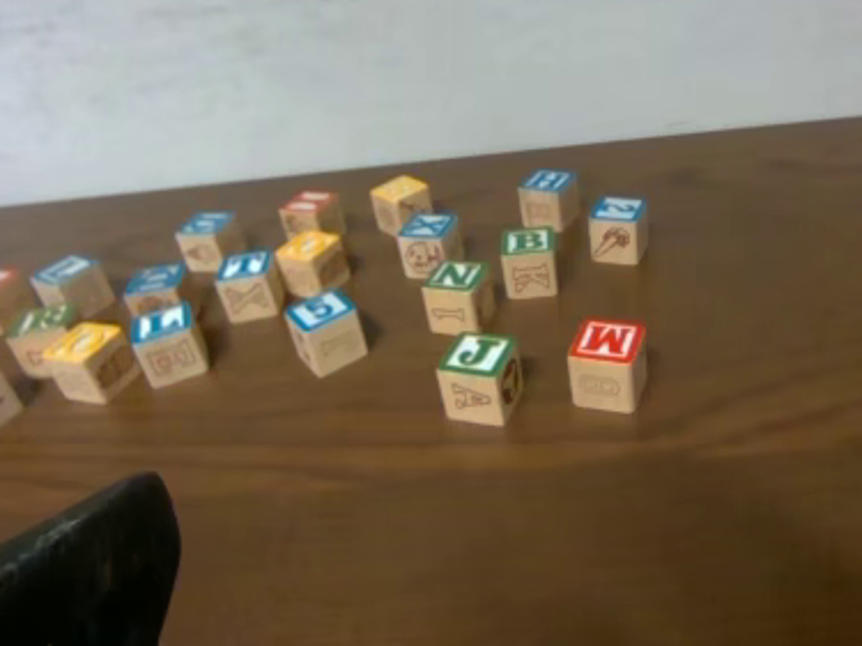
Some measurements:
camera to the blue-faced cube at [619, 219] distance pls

43.9 cm

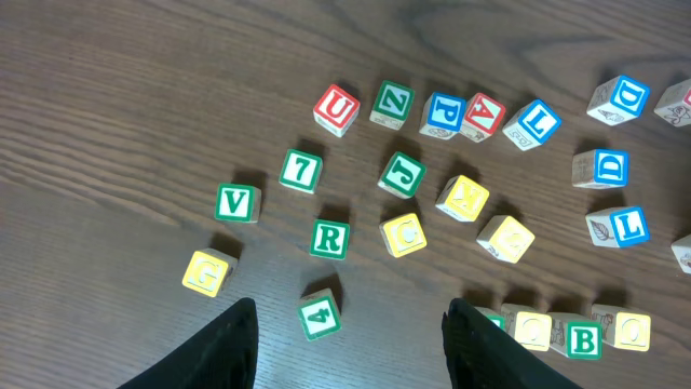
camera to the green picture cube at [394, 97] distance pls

30.2 cm

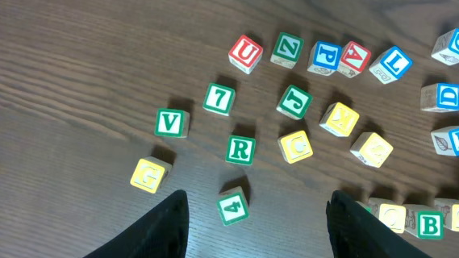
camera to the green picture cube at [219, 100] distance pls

29.5 cm

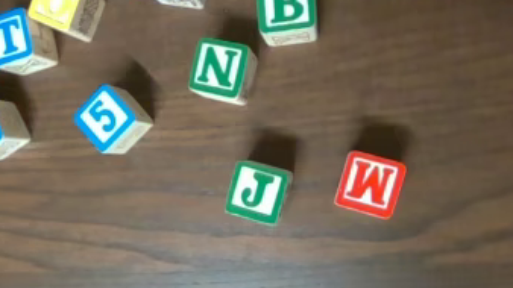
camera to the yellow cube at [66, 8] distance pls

28.9 cm

